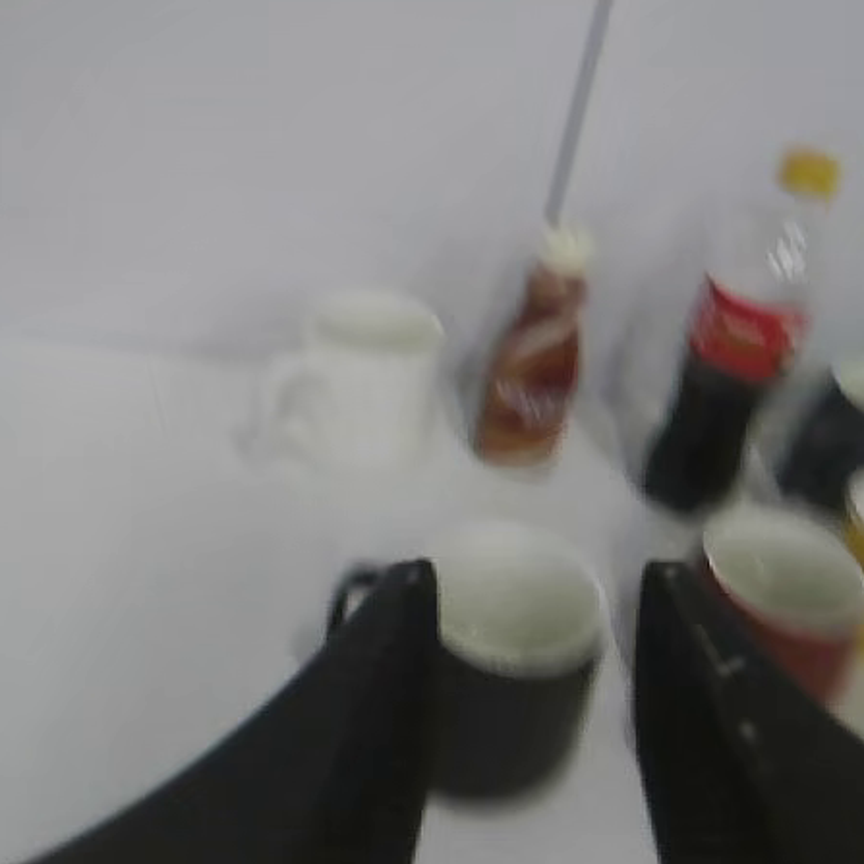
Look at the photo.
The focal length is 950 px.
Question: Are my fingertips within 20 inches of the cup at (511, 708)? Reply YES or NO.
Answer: YES

